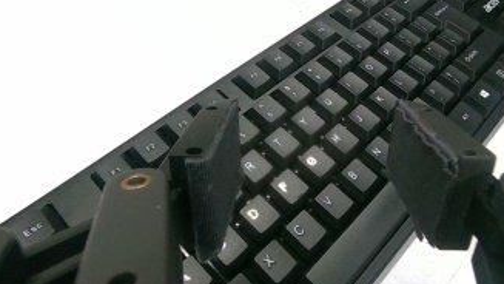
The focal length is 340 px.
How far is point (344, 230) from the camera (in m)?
0.150
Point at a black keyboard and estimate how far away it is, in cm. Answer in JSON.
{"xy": [441, 39], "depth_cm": 21.4}
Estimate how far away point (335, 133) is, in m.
0.170
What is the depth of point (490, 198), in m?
0.078
